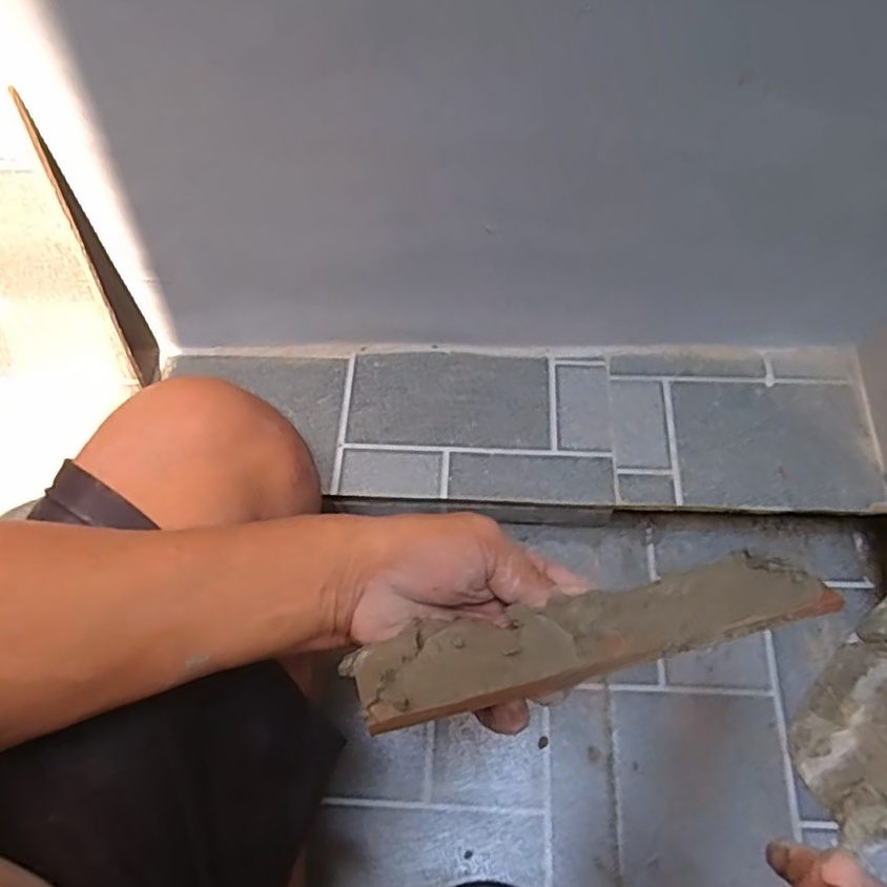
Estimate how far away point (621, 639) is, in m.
0.331
